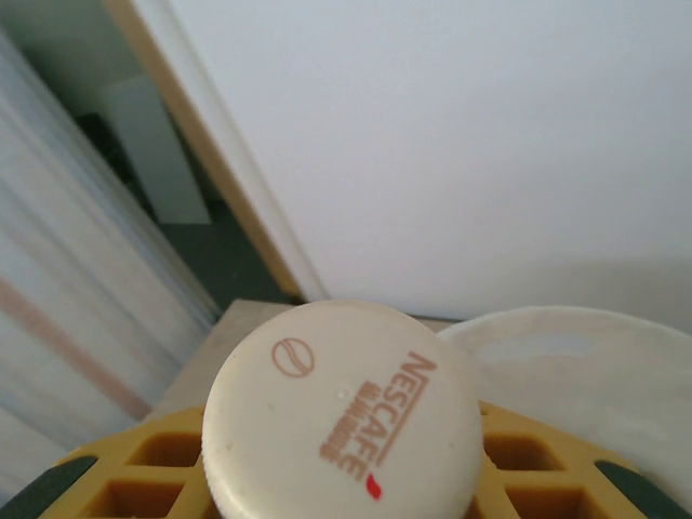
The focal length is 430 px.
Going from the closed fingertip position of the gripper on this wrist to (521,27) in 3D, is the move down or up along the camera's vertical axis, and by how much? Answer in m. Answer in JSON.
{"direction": "up", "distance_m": 0.252}

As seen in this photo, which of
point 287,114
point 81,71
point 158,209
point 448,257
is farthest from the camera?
point 158,209

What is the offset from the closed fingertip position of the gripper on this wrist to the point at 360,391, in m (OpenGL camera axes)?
(0.002, 0.015, 0.035)

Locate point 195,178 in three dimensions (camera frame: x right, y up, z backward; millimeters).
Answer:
(-1104, 580, -3166)

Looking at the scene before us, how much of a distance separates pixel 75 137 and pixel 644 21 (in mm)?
830

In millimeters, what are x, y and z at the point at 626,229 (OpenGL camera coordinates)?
(332, 32, -496)

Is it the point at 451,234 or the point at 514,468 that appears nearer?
the point at 514,468

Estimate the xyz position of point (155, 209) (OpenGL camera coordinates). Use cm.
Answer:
(-160.9, 40.7, -362.6)

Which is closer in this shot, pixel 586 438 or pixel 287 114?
pixel 586 438

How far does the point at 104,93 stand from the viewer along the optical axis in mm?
2977

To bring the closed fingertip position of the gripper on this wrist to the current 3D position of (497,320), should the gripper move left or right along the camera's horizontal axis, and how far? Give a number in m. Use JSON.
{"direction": "right", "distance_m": 0.121}

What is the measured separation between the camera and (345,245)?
75.2 centimetres

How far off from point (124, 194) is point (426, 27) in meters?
0.646

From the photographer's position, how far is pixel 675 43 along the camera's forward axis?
36.1 cm

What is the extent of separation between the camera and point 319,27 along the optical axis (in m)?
0.494

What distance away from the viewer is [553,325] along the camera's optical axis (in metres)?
0.330

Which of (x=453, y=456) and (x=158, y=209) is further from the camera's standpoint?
(x=158, y=209)

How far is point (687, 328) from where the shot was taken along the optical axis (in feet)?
1.794

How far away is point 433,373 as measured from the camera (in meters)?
0.062

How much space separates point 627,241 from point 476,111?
240 millimetres

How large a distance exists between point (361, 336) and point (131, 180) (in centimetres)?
400.7

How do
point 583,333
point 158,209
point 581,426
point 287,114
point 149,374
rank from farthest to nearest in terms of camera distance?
point 158,209
point 149,374
point 287,114
point 581,426
point 583,333

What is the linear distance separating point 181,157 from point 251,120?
8.645 feet

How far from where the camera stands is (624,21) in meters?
0.365

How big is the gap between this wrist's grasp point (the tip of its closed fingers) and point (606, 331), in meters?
0.291

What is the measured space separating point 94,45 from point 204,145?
282.9 cm

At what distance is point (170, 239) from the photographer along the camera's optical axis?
10.990 feet
